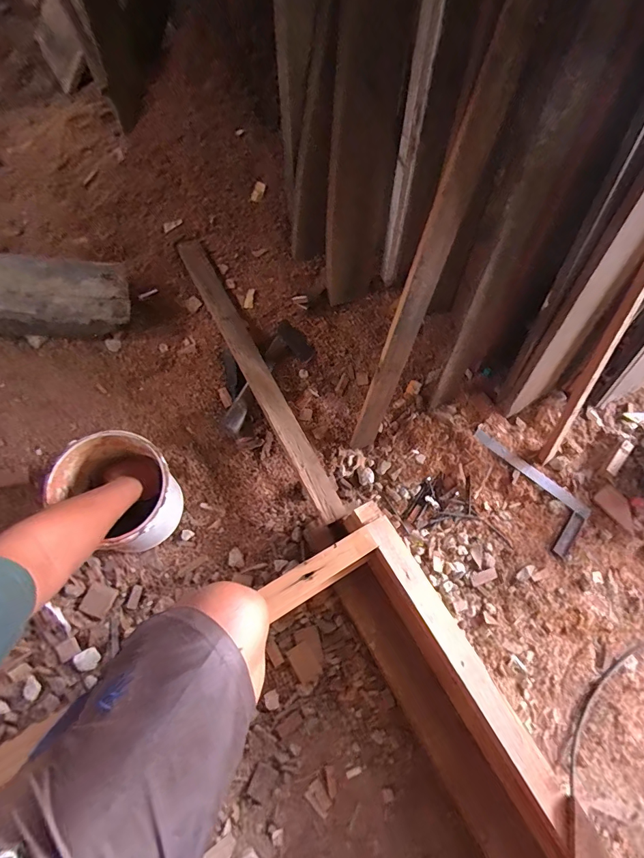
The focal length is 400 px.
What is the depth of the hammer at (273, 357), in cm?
90.5
